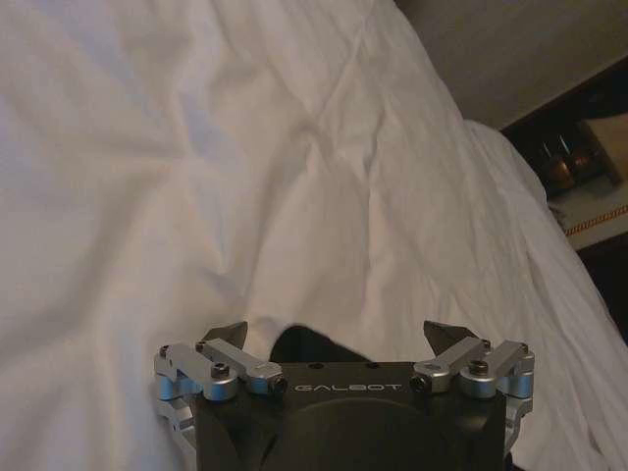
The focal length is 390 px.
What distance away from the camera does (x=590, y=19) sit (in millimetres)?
2895

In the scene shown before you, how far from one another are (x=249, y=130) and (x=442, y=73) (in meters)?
3.45

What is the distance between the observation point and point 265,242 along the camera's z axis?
0.24 m

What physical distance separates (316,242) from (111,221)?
0.442 ft

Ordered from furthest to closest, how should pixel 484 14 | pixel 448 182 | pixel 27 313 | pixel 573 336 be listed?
1. pixel 484 14
2. pixel 573 336
3. pixel 448 182
4. pixel 27 313

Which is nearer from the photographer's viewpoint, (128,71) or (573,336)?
(128,71)

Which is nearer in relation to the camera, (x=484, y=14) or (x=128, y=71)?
(x=128, y=71)

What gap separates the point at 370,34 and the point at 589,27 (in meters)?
3.24

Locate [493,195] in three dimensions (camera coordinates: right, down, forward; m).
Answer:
(0.450, -0.113, 0.975)

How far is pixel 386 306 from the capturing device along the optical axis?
1.065 ft

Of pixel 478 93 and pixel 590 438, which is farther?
pixel 478 93

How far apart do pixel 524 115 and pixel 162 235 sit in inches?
154.02

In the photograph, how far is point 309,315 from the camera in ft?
0.80

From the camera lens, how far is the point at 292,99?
0.35 meters

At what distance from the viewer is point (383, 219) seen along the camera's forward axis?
41.1 cm

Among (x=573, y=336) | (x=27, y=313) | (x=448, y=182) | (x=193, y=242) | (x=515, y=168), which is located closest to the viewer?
(x=27, y=313)

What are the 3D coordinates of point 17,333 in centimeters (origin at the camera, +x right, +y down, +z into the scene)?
(-10.4, 3.3, 13.4)

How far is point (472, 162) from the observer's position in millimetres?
957

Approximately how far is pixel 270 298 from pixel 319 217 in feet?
0.29

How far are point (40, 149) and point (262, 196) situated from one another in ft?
0.38

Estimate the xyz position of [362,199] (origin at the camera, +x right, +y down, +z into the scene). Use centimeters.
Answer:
(4.7, -4.0, 38.3)

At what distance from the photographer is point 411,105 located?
743mm

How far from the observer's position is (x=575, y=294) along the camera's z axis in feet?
3.08
